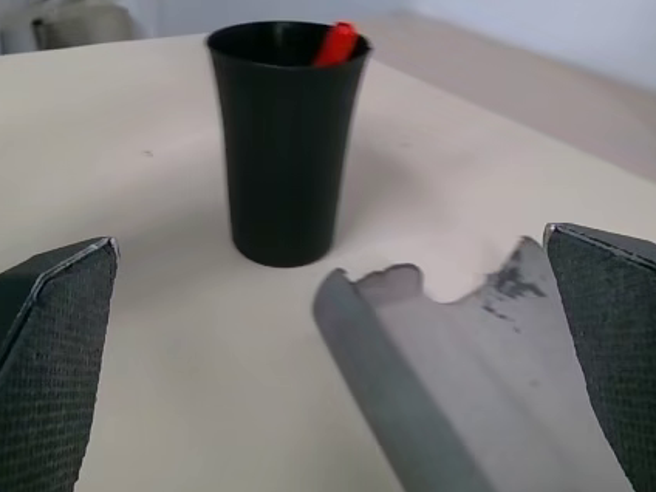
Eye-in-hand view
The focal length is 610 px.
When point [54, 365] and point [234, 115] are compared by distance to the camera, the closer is point [54, 365].
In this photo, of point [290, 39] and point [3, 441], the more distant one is point [290, 39].
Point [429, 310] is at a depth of 29.3 cm.
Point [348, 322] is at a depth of 27.8 cm.
